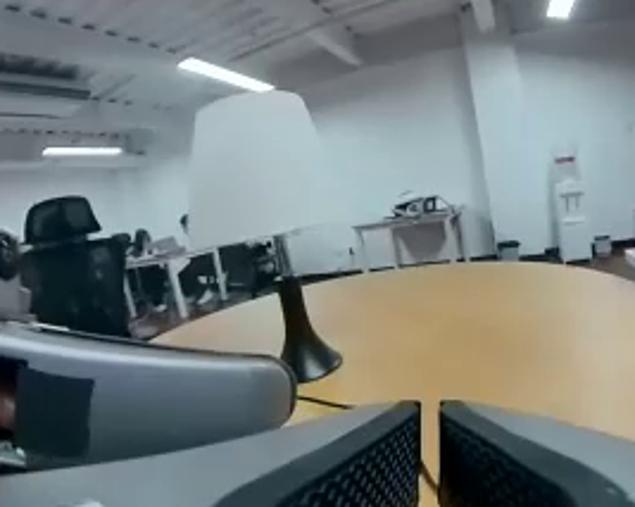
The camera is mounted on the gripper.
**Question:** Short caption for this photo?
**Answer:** Gripper at a round table in an office

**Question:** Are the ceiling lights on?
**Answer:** Yes, the ceiling lights are on.

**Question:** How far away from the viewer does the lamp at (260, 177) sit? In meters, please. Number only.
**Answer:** 0.40

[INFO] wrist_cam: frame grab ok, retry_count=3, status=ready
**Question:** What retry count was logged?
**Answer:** 3 retries

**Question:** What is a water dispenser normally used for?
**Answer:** Serving drinking water

